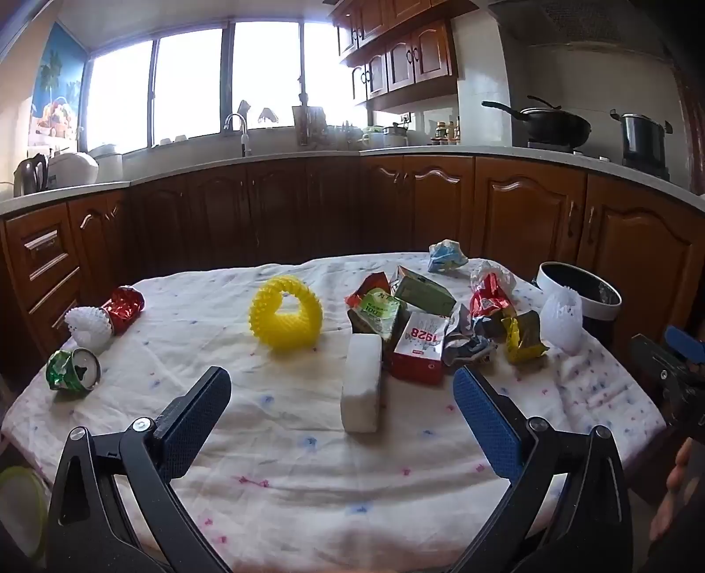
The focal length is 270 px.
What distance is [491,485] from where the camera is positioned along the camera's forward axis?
13.6cm

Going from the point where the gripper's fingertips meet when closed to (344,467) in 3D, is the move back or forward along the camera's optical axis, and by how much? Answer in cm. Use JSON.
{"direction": "forward", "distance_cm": 3.9}

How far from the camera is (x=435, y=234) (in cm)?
117.9

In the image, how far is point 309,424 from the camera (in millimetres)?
207

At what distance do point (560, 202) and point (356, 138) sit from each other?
1.662 metres

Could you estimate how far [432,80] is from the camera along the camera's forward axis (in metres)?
1.179

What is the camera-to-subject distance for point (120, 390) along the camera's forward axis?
0.729 feet

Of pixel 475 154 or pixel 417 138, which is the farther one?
pixel 417 138

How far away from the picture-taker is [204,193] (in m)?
1.320

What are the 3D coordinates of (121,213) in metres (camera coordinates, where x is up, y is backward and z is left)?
(0.386, -1.006, 1.099)

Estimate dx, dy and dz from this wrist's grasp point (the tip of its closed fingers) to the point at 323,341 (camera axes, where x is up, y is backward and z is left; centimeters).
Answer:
(-2.7, -19.0, 1.9)

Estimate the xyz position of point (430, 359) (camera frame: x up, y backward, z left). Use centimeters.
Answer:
(-6.5, -23.6, -8.4)

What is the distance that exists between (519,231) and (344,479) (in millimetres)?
929

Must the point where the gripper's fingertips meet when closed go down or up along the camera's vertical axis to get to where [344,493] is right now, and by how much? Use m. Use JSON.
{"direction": "down", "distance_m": 0.105}

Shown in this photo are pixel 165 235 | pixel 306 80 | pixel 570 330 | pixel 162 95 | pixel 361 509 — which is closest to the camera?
pixel 361 509

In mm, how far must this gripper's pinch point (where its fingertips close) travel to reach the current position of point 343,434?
107

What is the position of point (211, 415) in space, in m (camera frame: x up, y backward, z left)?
(-0.047, -0.086, 0.048)

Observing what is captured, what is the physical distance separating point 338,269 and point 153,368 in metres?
0.359

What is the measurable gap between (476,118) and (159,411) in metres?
1.559

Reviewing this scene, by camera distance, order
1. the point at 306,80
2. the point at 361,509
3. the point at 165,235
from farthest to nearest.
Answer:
the point at 306,80 > the point at 165,235 > the point at 361,509

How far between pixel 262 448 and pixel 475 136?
1483mm

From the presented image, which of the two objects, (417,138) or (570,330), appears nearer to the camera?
(570,330)

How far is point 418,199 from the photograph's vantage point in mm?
1223

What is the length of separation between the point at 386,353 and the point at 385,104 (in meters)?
2.318

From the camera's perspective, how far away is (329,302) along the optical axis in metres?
0.402

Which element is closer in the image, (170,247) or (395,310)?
(395,310)

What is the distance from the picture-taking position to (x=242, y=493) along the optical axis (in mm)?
146
